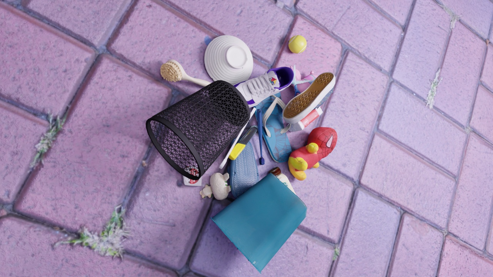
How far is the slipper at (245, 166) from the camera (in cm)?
114.2
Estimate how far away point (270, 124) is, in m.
1.180
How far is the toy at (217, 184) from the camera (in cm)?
110.1
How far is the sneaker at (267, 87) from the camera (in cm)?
113.6
